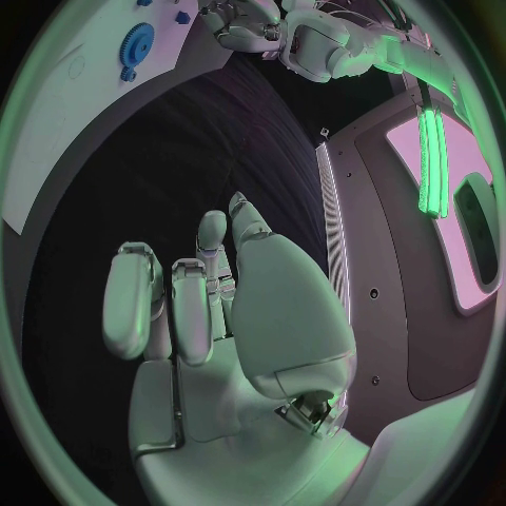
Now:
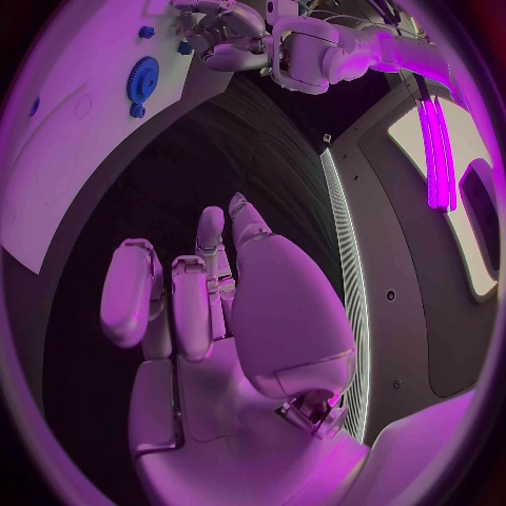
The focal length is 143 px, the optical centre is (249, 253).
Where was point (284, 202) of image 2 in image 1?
[274, 189]
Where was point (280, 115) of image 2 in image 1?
[279, 102]
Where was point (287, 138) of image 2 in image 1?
[284, 126]
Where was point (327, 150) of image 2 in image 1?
[323, 144]
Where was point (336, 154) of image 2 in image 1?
[332, 149]
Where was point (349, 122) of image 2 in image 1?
[348, 120]
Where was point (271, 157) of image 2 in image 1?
[265, 142]
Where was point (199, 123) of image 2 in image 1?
[195, 99]
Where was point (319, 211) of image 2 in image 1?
[310, 202]
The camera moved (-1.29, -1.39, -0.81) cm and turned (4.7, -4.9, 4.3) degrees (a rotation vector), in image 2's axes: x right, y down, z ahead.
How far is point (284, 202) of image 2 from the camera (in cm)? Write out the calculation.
Match in image 1: (274, 189)
Lens distortion: too large to triangulate
Depth by eye ≈ 116.9 cm
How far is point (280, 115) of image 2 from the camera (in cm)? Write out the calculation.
Match in image 1: (279, 102)
Lens distortion: too large to triangulate
Depth by eye ≈ 186.8 cm
